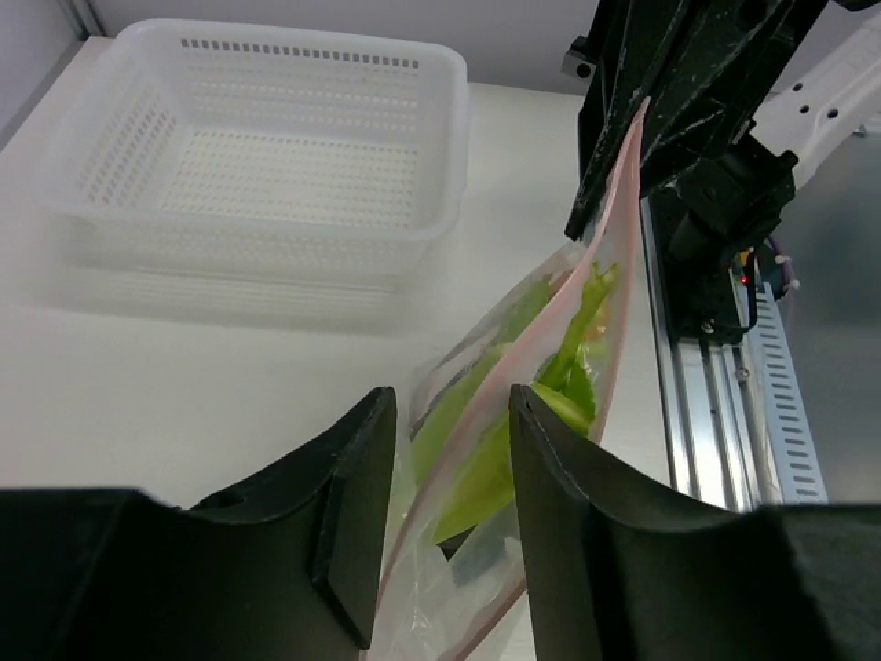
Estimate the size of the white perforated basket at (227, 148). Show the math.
Physical span ≈ 35.1 cm
Opposite edges: (56, 134), (463, 167)
Span in the image = √((463 - 56)² + (167 - 134)²) = 408 px
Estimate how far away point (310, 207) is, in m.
0.565
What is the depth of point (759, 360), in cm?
50.7
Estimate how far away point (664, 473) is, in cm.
44.9
